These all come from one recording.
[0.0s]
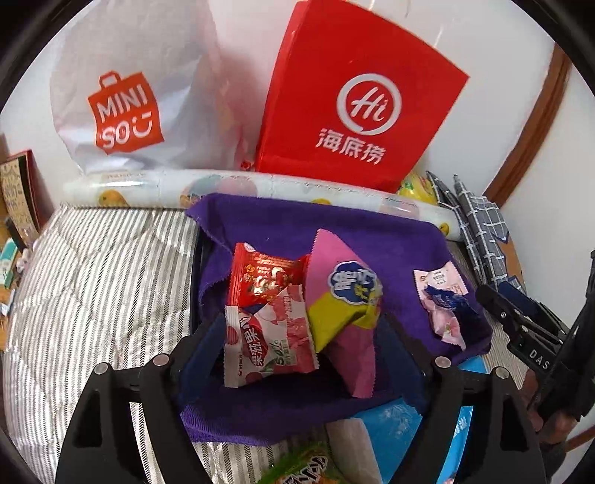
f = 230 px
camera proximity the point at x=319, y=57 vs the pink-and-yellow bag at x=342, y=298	The pink-and-yellow bag at x=342, y=298
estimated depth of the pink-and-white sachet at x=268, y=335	14 cm
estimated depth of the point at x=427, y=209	33 cm
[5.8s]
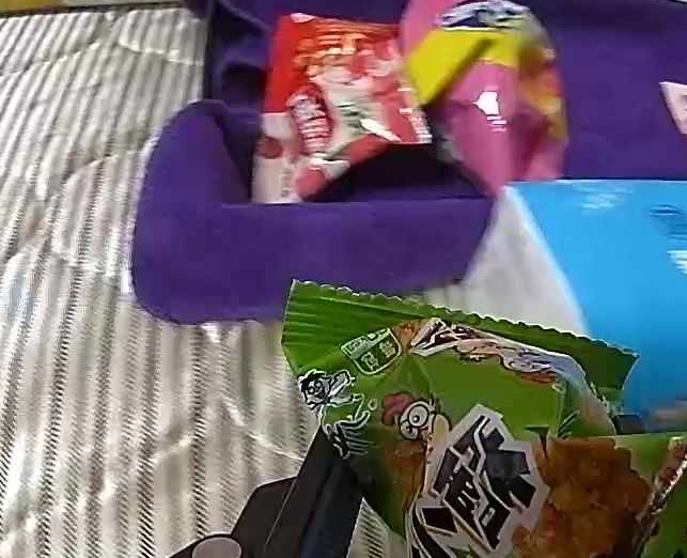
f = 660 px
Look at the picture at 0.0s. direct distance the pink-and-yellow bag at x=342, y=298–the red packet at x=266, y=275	7 cm
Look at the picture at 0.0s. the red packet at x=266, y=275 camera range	18 cm
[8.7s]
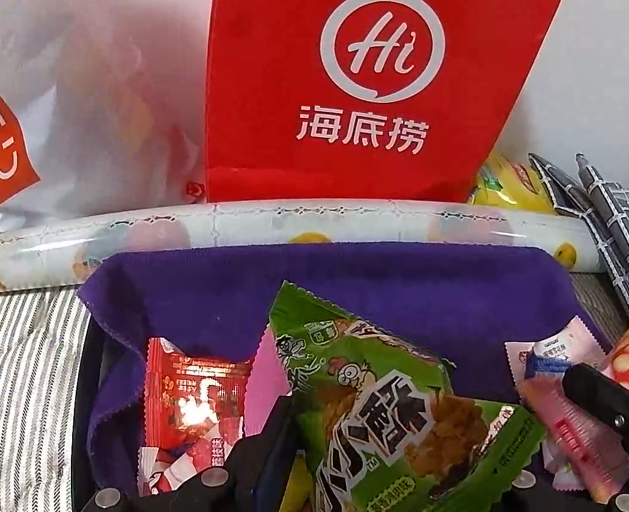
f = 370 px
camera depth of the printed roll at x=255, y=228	23 cm
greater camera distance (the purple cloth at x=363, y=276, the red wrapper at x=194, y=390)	The purple cloth
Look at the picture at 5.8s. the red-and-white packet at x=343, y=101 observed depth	24 cm
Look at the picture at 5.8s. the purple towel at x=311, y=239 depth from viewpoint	20 cm
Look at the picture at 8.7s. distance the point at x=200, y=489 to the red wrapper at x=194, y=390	9 cm
